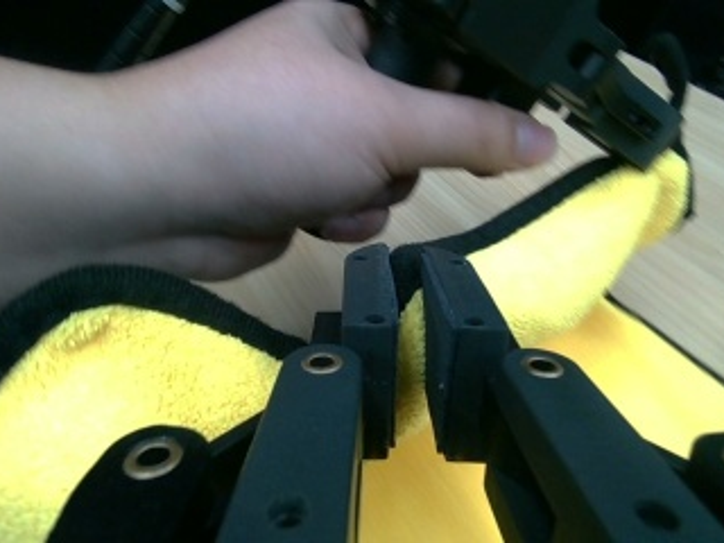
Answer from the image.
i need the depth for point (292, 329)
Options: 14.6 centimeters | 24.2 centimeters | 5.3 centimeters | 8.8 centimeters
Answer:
24.2 centimeters
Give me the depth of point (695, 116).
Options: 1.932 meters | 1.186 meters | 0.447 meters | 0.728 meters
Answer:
0.447 meters
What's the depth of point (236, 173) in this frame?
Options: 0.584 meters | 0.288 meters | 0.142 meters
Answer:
0.142 meters
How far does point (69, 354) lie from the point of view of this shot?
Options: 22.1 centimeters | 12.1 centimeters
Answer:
12.1 centimeters
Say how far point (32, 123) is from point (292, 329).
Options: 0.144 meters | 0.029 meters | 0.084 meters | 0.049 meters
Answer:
0.144 meters
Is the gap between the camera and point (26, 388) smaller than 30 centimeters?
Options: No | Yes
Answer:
Yes
